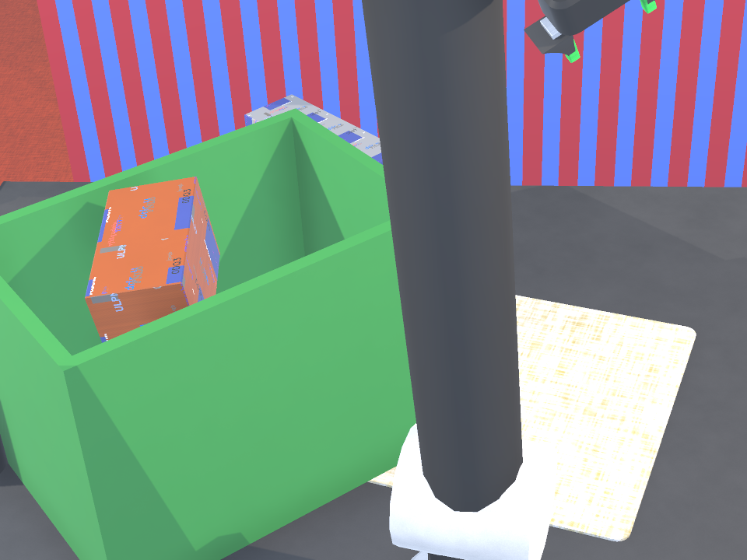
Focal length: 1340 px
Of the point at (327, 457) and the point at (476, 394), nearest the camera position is the point at (476, 394).
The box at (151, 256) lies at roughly 0.923 m from the camera.
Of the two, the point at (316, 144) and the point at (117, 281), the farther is the point at (316, 144).
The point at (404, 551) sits 0.994 m from the camera.
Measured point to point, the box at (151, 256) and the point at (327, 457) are 0.211 m apart.
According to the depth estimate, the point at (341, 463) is 1.026 m from the camera.
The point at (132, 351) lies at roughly 0.856 m from the camera.
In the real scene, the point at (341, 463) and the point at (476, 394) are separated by 0.298 m, point to point.
